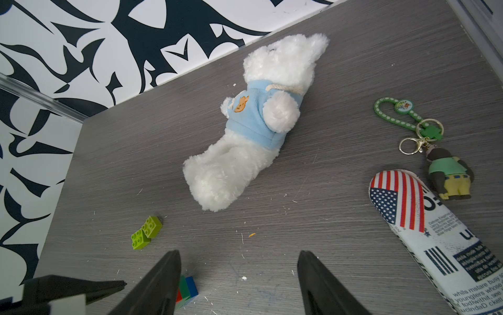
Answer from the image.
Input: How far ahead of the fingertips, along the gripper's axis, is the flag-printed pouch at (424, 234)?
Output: ~8.0 cm.
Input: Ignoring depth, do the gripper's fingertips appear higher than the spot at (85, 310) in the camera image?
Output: Yes.
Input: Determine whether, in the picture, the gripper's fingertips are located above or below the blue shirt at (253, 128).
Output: Below.
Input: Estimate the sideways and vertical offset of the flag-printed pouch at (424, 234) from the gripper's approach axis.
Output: 20.3 cm right, then 7.1 cm down.
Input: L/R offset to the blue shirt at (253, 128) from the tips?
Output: 1.4 cm right.
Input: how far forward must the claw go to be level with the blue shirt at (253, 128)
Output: ~19.9 cm.
